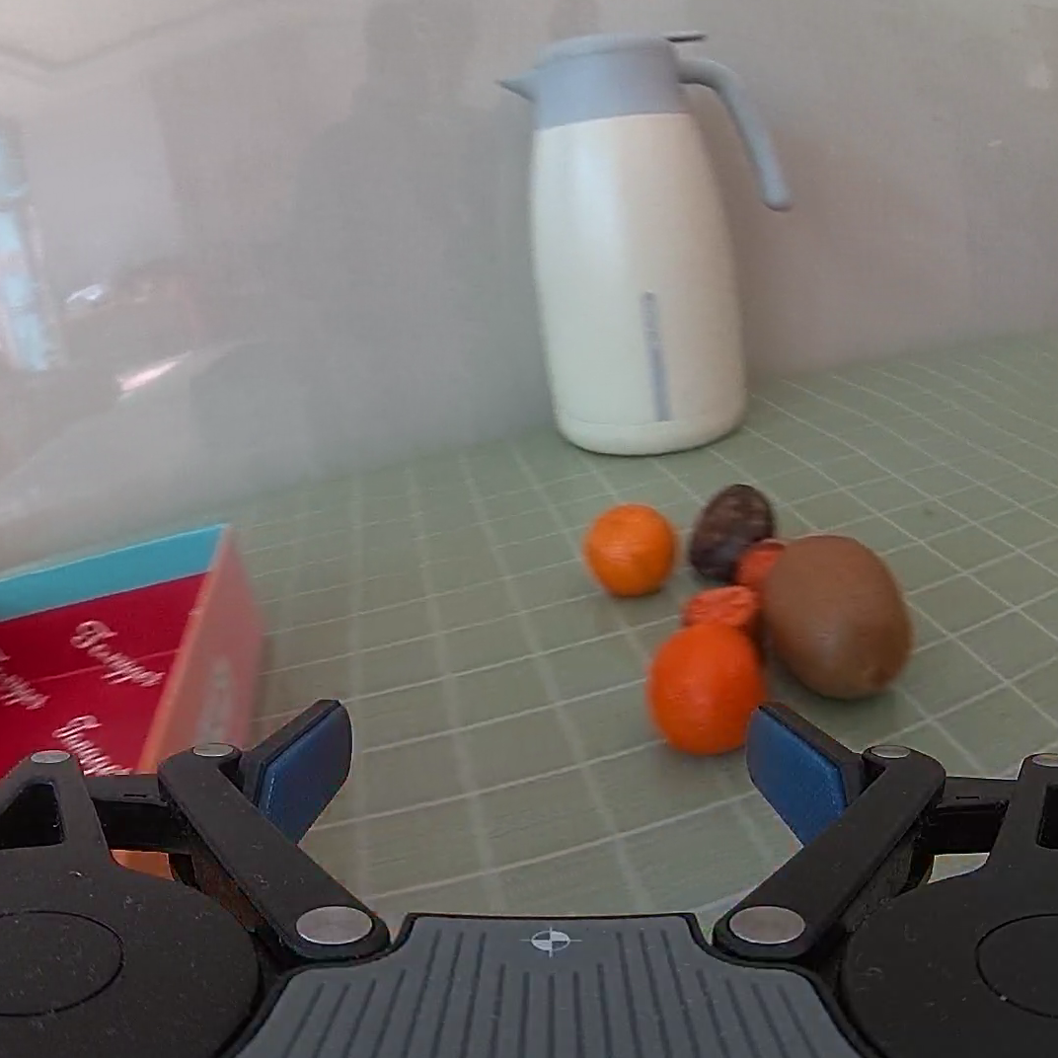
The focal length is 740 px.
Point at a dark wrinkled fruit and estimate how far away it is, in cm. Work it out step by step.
Pixel: (735, 518)
Opposite edges: (696, 570), (761, 494)
Apparent size = sqrt((761 - 696)^2 + (570 - 494)^2) = 100 px
True size: about 4.3 cm
Distance = focal length * true size / apparent size = 740 * 4.3 / 100 = 31.8 cm
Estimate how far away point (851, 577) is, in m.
0.227
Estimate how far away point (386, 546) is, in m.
0.402
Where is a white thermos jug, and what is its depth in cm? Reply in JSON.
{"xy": [642, 332], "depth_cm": 42.2}
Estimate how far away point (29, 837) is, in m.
0.073
